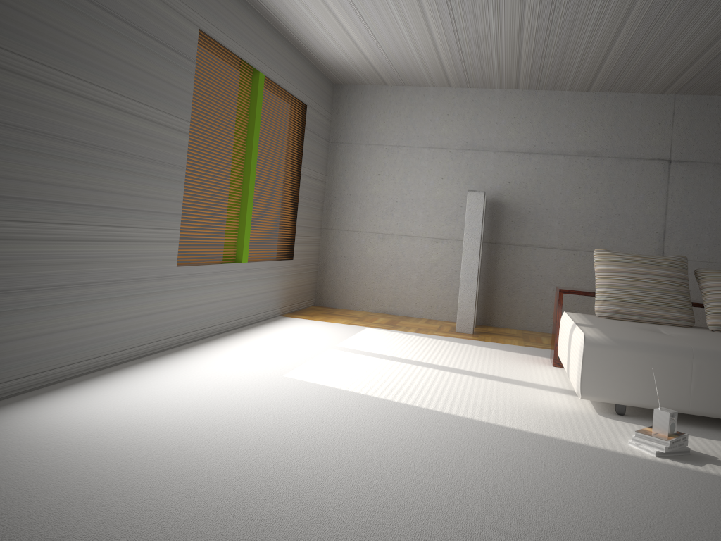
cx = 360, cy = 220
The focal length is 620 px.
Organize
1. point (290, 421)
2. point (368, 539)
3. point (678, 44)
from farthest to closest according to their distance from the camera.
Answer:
point (678, 44)
point (290, 421)
point (368, 539)

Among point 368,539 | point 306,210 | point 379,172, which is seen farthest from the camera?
point 379,172

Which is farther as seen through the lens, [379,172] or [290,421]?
[379,172]

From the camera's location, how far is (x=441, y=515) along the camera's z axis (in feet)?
7.90

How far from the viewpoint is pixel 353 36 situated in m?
6.64

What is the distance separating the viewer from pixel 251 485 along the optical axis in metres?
2.53

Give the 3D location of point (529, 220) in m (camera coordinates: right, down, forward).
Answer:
(2.21, -0.01, 8.13)

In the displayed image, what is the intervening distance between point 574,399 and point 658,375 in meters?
0.68

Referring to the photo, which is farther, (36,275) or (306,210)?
(306,210)

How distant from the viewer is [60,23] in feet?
11.6

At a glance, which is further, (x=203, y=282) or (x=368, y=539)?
(x=203, y=282)

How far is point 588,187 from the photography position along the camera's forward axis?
314 inches

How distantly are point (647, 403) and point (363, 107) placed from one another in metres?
5.72

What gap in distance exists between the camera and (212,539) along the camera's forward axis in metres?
2.07

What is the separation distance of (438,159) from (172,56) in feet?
14.8

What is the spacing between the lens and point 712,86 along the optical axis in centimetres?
729

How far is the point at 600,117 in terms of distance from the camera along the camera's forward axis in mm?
7976

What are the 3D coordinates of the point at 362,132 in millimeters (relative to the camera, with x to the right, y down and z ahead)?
(34, -1237, 8693)

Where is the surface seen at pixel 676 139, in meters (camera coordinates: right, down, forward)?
(3.95, -1.02, 7.76)

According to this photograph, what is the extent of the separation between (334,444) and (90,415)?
1.28 meters

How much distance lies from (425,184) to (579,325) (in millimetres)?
4098

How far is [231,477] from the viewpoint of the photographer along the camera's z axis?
102 inches

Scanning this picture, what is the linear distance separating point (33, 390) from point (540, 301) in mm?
6156
